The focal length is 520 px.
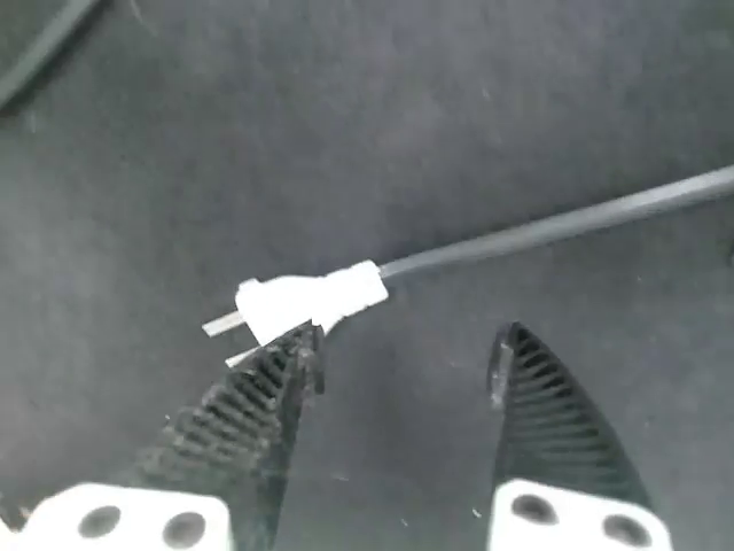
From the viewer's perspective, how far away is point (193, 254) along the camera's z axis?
154mm

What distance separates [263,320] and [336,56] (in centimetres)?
7.9

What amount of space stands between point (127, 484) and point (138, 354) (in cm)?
9.7

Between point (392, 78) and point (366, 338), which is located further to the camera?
point (366, 338)

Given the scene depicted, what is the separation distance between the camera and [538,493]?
77 mm

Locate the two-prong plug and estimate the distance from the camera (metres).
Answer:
[301,303], 0.157 metres

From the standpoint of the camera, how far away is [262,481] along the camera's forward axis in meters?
0.090

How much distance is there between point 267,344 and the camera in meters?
0.118

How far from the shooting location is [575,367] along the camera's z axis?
0.542 ft

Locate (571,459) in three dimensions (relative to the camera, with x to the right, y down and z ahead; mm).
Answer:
(34, 31, 85)

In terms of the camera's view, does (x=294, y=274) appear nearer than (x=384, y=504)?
Yes

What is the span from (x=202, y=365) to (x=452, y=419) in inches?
3.36

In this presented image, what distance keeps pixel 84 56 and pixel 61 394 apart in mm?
112

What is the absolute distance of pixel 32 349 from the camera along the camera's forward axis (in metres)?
0.172

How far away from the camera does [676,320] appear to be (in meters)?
0.156

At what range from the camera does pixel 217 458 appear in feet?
0.285

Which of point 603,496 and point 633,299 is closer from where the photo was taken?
point 603,496

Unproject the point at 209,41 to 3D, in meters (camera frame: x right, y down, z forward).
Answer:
(-0.037, -0.055, 0.129)

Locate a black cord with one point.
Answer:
(552, 229)
